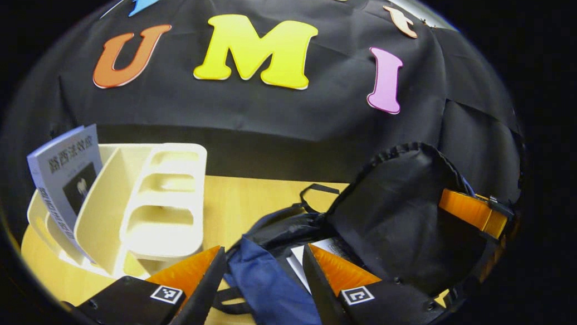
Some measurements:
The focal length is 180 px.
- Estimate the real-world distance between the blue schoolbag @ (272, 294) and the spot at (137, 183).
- ~272 millimeters
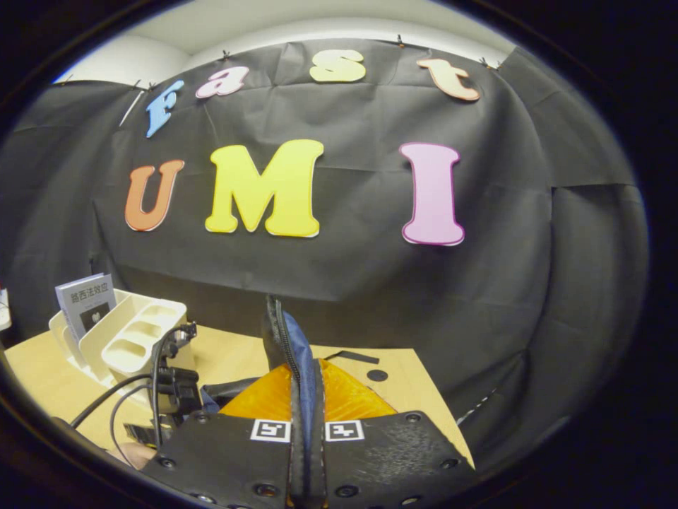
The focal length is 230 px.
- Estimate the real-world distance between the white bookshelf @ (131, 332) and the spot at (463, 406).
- ~1013 millimeters
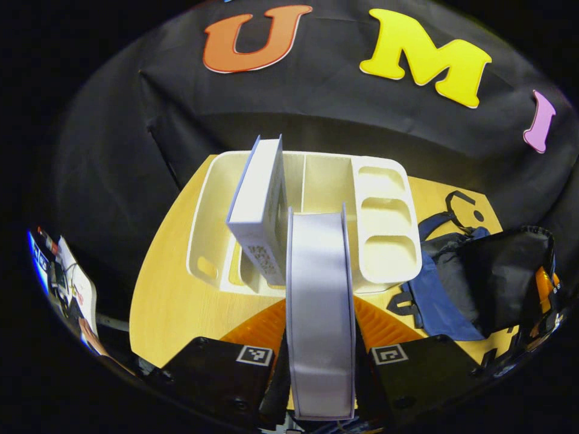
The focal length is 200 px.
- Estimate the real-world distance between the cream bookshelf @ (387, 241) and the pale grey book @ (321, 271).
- ~180 millimeters
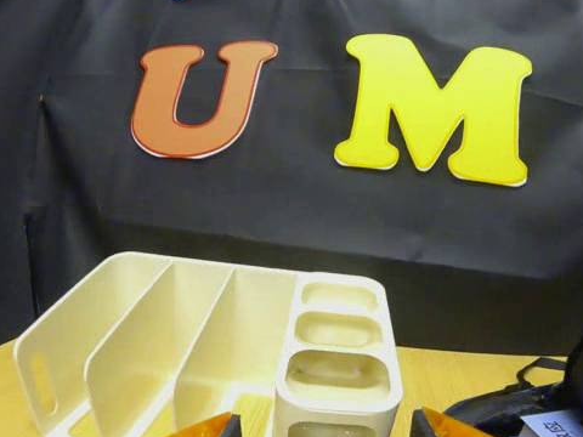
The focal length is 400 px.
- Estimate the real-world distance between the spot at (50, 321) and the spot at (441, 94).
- ~692 millimeters
